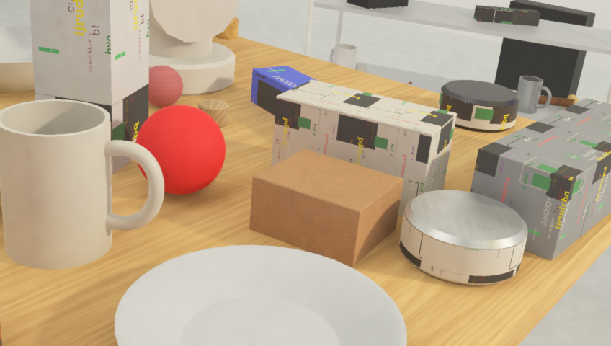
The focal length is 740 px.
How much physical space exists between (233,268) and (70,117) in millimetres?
151

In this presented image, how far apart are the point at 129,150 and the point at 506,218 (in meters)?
0.258

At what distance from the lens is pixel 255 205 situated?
0.526 meters

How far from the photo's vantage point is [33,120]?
485mm

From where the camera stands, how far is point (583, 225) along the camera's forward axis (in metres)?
0.568

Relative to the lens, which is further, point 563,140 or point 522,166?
point 563,140

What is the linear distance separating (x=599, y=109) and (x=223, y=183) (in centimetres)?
34.5

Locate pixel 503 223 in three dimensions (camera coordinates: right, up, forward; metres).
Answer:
(0.135, -0.035, 0.502)

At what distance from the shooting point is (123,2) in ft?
1.855

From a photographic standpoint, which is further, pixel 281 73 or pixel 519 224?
pixel 281 73

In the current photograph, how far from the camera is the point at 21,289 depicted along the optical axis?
44.1cm

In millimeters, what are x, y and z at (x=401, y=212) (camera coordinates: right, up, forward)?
(75, -31, 576)

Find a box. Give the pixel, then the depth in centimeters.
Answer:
(326, 205), 49.4 centimeters

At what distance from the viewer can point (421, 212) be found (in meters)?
0.507

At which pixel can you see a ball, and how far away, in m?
(184, 147), 0.539 m

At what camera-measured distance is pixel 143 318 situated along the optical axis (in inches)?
15.77

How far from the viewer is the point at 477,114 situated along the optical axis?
77.0 cm

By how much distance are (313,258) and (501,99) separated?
1.291ft

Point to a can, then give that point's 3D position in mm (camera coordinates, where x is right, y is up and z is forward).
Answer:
[462, 238], at (102, -42, 477)

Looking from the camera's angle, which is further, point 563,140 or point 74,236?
point 563,140
